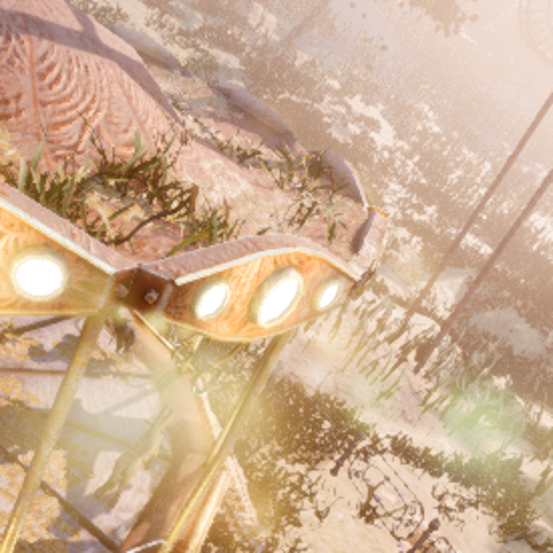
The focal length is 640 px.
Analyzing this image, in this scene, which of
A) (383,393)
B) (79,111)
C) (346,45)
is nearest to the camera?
(79,111)

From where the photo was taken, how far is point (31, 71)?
4534mm

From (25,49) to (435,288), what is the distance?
20600 millimetres

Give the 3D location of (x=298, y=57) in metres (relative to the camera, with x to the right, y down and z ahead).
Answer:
(1.06, -12.51, 39.37)

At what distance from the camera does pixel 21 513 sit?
148 inches

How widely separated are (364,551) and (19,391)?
5925 mm

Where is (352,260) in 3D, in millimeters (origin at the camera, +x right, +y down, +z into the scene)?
(519, -89, 4653)

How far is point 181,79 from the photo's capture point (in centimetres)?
908

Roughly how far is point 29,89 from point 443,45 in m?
63.5

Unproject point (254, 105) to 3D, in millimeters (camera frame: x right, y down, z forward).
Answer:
(-335, -2186, 8731)

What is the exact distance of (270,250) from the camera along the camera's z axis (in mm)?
3533

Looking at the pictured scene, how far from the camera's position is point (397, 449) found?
43.4ft

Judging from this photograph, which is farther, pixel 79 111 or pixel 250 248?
pixel 79 111

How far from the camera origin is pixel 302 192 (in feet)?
20.5

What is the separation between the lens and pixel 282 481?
34.9ft

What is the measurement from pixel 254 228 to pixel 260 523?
5.70 meters

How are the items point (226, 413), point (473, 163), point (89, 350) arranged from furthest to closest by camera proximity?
point (473, 163) → point (226, 413) → point (89, 350)

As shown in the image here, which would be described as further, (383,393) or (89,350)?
(383,393)

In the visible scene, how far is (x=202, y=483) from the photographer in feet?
17.9

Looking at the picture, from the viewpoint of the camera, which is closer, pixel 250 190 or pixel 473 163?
pixel 250 190

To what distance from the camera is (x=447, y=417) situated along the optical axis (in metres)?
16.0

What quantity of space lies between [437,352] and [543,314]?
736cm

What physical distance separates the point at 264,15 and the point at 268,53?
6.01 metres
